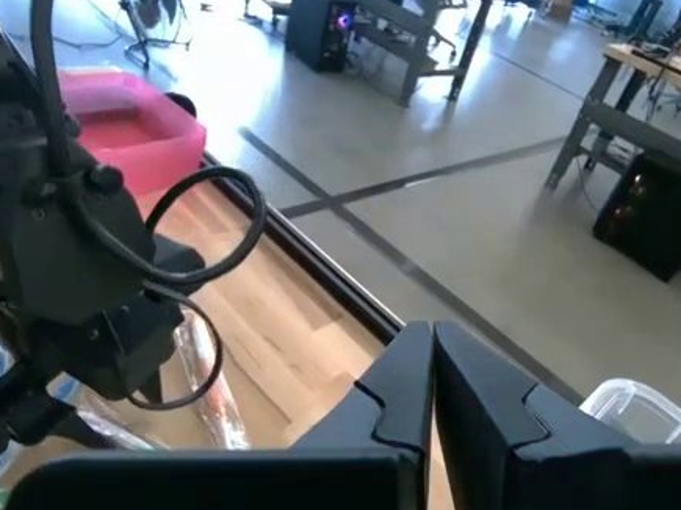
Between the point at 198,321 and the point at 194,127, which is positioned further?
the point at 194,127

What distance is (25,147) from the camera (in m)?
0.211

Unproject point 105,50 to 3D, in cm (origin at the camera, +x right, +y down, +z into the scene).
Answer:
(-128.5, -112.7, 294.6)

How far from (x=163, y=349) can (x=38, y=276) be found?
0.096 m

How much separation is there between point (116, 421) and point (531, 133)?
361.8 centimetres

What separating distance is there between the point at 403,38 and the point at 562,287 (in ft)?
6.812

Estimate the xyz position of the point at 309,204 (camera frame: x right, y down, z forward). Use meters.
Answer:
(-0.129, -0.220, 2.231)

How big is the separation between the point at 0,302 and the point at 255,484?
300mm

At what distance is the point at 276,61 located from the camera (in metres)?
3.541

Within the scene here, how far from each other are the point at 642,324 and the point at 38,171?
2.389m

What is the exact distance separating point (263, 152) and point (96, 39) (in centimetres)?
138.2

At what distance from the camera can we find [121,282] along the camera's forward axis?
0.800ft

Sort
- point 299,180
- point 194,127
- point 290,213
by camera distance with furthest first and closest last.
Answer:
point 299,180 → point 290,213 → point 194,127

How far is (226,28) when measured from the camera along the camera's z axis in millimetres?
3849

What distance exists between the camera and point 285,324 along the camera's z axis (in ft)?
1.632

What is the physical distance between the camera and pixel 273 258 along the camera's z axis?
1.870 ft

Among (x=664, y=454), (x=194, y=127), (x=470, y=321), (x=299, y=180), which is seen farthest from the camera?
(x=299, y=180)

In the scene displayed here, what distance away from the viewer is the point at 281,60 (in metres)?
3.557

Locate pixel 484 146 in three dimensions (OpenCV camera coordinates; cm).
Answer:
(92.1, -69.4, 317.3)

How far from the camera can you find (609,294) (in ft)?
7.220

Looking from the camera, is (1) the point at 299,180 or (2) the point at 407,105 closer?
(1) the point at 299,180

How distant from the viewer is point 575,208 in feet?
9.113

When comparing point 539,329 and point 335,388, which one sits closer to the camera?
point 335,388
